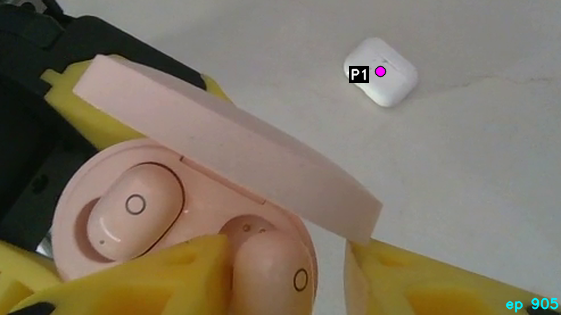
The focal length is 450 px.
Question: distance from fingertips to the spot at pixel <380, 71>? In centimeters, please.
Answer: I'd put it at 29.5 centimetres.

